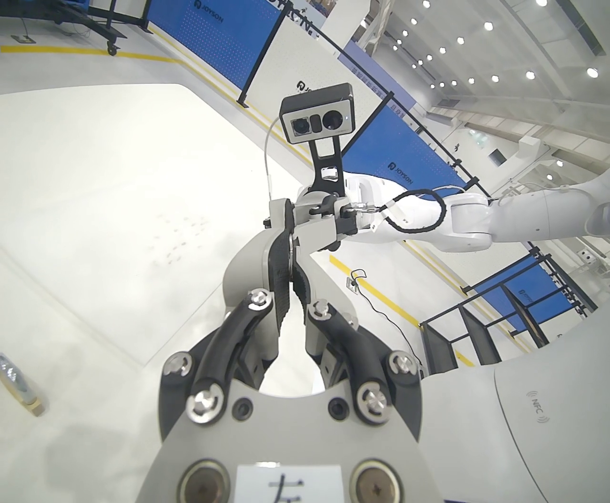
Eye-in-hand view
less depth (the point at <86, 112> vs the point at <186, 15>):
The point at <86, 112>.
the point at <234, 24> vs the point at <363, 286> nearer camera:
The point at <363, 286>.
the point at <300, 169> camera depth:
2.9 m.
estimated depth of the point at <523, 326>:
4.3 m.
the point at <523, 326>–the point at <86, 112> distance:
6.5 m.
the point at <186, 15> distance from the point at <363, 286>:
3.7 m.
